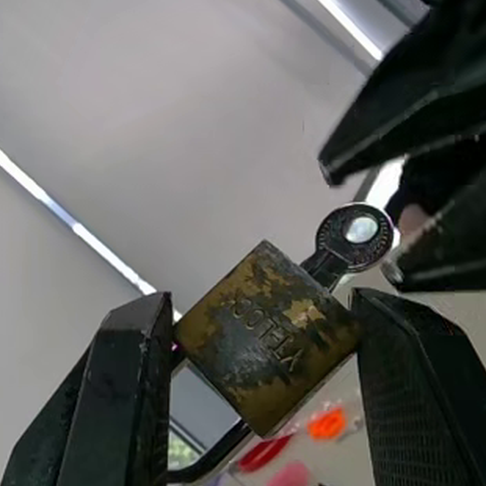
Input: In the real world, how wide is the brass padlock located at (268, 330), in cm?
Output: roughly 2.4 cm
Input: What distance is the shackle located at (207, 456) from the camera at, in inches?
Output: roughly 4.4 in
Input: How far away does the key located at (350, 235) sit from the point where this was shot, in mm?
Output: roughly 111 mm
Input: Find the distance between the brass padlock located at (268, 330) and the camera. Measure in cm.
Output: roughly 10.0 cm
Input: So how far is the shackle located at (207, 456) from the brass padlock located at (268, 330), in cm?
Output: roughly 2.8 cm
